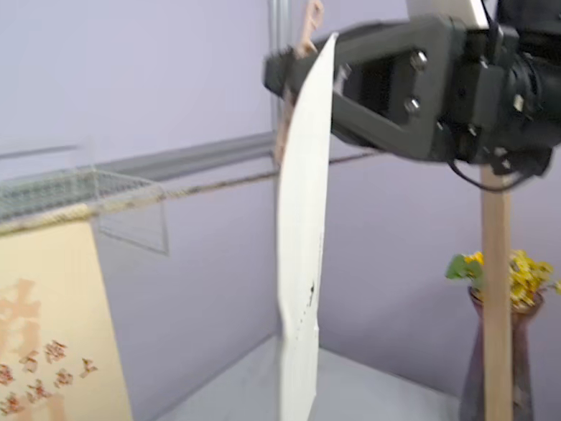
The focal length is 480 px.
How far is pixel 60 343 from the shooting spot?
0.25 metres

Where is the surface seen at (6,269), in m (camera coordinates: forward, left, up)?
(0.225, 0.126, -0.025)

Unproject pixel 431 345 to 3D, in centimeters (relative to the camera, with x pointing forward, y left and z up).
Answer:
(90.3, -27.9, -23.1)

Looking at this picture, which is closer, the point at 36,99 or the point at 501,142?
the point at 501,142

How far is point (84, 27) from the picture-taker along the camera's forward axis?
621 mm

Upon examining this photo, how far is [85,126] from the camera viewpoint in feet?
2.10

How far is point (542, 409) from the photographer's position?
811 millimetres

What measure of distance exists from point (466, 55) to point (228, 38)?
0.65 metres

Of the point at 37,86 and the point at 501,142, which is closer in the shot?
the point at 501,142

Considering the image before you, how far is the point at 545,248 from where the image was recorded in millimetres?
755

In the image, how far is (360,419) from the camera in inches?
31.05

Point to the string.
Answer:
(202, 189)

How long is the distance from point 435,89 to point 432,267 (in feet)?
2.21

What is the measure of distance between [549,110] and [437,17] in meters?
0.10

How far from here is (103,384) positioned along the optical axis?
264 mm

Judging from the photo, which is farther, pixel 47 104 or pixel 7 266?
pixel 47 104

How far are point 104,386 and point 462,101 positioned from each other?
23.5cm

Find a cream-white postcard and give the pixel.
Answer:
(302,228)

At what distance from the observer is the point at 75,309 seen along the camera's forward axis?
250mm
